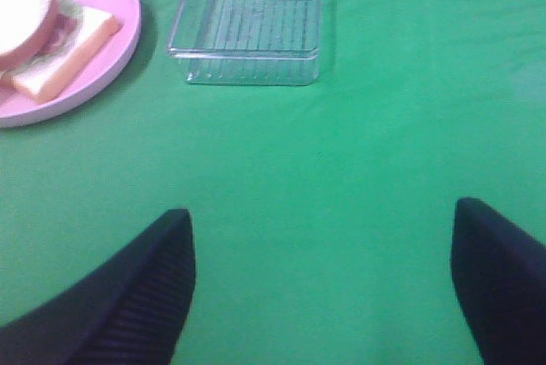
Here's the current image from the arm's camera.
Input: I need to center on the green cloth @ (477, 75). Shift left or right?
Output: right
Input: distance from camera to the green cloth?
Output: 0.463 meters
